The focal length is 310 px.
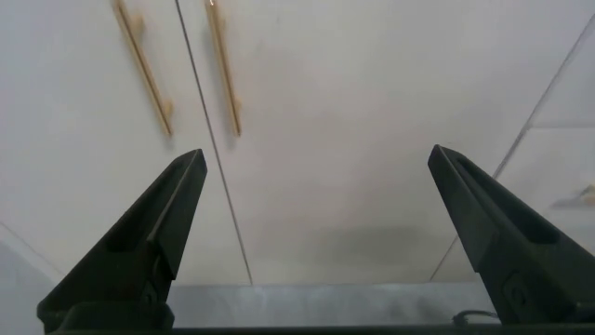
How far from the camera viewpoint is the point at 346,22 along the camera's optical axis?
0.908 feet

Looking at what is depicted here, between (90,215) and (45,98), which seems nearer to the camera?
(45,98)

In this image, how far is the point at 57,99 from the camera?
337 mm

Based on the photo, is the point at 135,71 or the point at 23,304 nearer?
the point at 135,71

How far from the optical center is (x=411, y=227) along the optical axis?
517 mm

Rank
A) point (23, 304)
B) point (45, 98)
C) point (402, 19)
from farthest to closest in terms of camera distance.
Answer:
point (23, 304) → point (45, 98) → point (402, 19)

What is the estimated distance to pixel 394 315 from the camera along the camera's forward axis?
71.4 cm

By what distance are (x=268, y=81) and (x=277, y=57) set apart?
29mm

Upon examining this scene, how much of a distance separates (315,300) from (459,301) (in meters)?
0.353

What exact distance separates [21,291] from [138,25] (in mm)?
628

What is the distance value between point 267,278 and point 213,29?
0.535 metres

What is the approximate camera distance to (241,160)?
0.406 m

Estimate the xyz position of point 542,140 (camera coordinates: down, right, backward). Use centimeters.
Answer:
(-4.1, 31.4, -37.9)

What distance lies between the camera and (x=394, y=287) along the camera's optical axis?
765 millimetres

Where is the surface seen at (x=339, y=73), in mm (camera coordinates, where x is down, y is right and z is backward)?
(-102, 46, -313)

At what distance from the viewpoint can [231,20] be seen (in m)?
0.276

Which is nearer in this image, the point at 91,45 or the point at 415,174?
the point at 91,45

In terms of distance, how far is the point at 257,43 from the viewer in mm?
290

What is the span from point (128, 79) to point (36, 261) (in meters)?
0.542

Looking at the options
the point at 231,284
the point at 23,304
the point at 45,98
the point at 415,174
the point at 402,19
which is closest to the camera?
the point at 402,19

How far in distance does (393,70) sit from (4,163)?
0.524 m

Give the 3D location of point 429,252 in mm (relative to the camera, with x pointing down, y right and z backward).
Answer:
(154, 255, -575)

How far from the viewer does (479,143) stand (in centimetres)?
38.2
